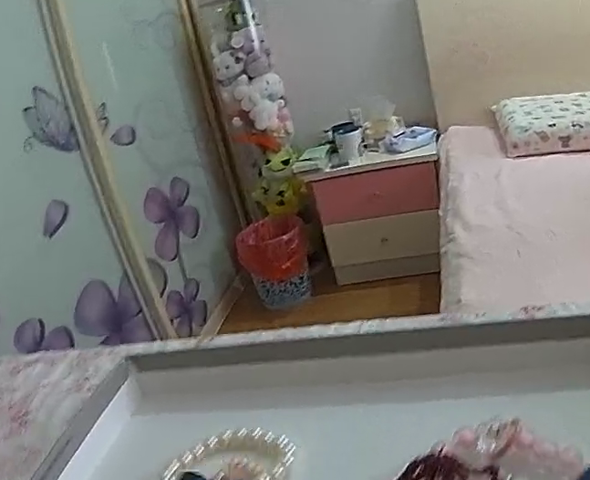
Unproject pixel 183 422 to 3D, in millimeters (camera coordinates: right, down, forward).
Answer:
(-75, 115, 348)

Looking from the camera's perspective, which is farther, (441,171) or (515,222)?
(441,171)

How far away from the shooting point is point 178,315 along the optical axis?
1.86m

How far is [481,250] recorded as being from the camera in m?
1.14

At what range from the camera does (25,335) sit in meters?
1.23

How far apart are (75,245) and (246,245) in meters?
0.72

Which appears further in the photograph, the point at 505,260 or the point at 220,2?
the point at 220,2

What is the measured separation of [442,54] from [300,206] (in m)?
0.79

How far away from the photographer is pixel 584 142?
1.53 metres

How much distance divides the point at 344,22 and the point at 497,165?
2.955 ft

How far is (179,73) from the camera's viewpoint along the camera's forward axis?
2.09 meters

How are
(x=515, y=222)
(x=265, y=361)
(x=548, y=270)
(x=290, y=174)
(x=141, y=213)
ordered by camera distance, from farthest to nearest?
1. (x=290, y=174)
2. (x=141, y=213)
3. (x=515, y=222)
4. (x=548, y=270)
5. (x=265, y=361)

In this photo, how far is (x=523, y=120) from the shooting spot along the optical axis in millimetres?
1654

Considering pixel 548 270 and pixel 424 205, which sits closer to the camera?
pixel 548 270

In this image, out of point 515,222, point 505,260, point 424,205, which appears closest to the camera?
point 505,260

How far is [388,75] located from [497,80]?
421 mm

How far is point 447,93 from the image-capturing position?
6.581 ft

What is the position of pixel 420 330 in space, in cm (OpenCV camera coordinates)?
(7.2, 5.2, 31.6)

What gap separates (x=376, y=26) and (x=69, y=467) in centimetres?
204.4

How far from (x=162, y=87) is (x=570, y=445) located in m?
1.95

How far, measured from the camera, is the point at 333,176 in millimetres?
1968

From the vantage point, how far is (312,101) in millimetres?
2233

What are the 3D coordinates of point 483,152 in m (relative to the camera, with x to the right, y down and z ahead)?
(0.595, -0.292, 1.732)
